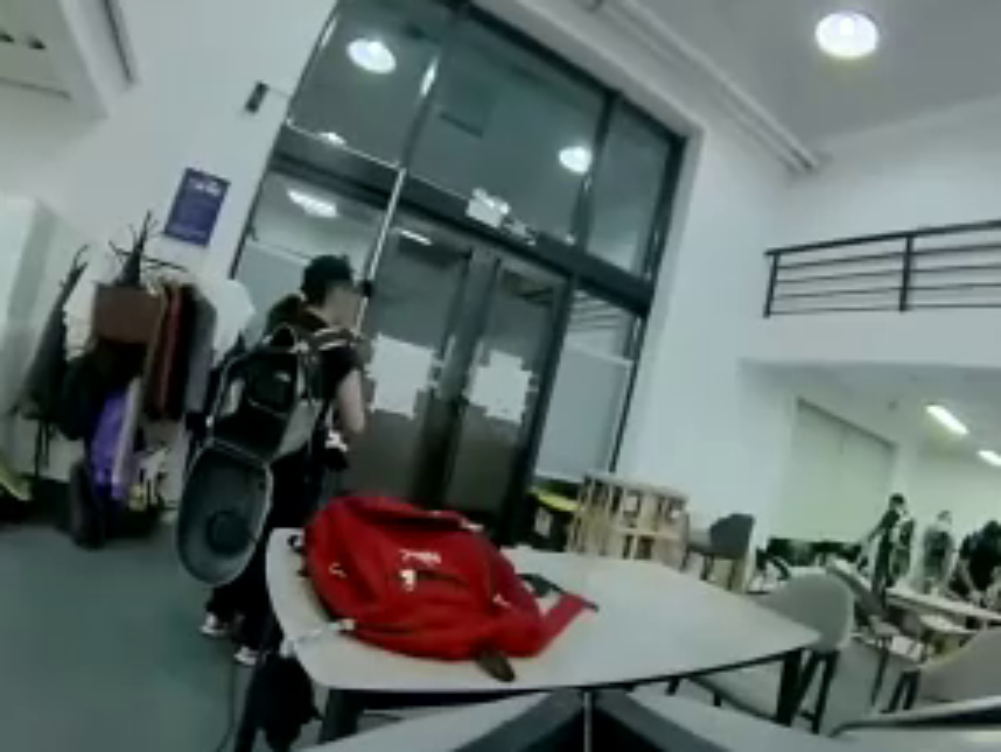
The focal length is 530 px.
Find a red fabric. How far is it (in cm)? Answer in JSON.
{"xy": [421, 585], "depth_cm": 74.4}
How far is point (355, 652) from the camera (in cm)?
59.8
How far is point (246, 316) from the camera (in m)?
2.69
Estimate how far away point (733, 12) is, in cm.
364.5
